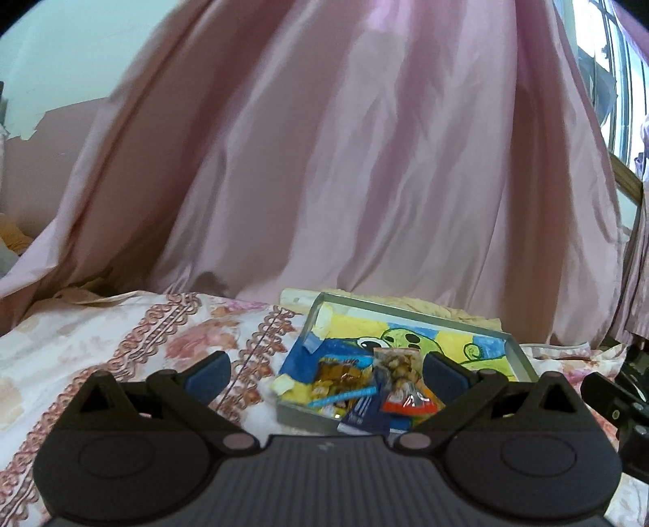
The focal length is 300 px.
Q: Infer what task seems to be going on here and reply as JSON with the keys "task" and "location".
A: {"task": "sorting or picking up small packets in a shallow box", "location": "on a bed or similar surface with a patterned cover"}
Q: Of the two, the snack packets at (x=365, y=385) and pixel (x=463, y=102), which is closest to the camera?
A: the snack packets at (x=365, y=385)
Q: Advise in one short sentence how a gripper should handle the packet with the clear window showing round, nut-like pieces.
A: Pinch it gently by a sealed edge so the contents aren't crushed and the wrapper doesn't tear.
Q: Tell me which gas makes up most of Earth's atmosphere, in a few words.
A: Nitrogen
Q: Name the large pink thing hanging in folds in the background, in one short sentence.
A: It is a pink fabric curtain or drape.
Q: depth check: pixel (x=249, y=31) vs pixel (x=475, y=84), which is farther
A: pixel (x=475, y=84)
